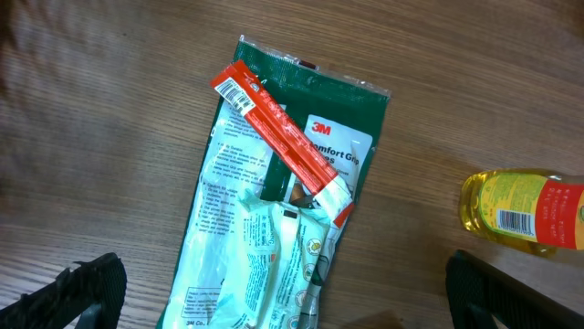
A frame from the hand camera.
gripper advance to level with the green packet	18 cm.
gripper advance to level with the small bottle	11 cm.
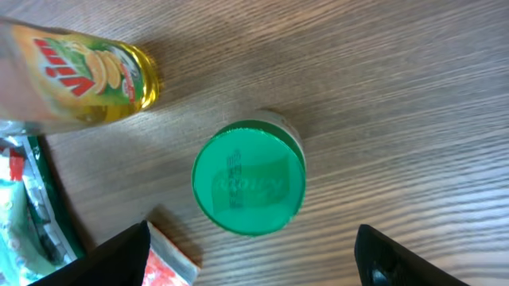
gripper advance to level with the small bottle at (x=78, y=79)	7 cm.
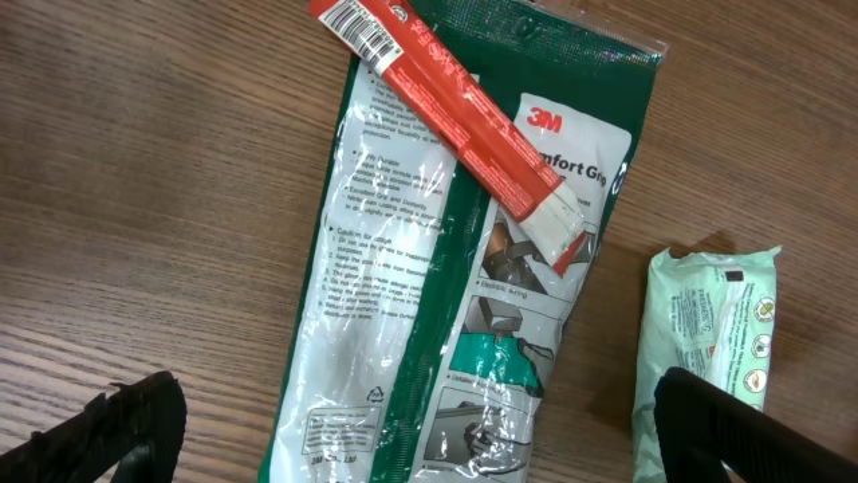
gripper advance to level with the white instruction-printed pack at (x=439, y=301)	10 cm.
